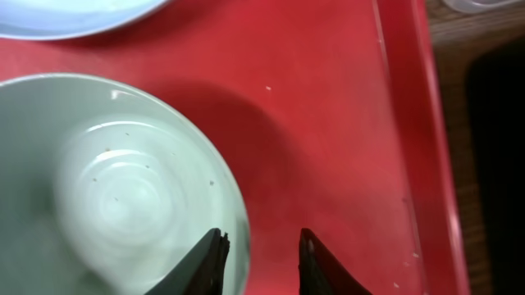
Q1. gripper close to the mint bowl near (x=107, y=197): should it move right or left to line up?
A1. Left.

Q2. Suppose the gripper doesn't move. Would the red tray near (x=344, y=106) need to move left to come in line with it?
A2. Yep.

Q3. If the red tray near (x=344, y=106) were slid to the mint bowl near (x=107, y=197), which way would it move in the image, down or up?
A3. Down.

